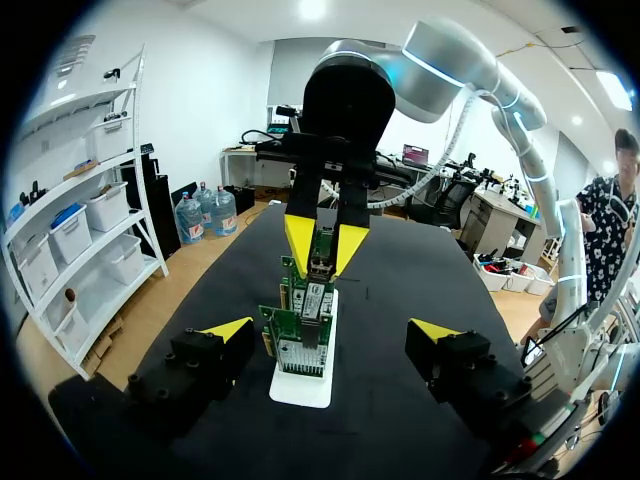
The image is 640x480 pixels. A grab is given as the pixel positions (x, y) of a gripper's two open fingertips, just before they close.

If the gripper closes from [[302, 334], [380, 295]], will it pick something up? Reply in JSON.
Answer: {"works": false, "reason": "misses"}

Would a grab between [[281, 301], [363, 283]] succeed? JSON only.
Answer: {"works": true}

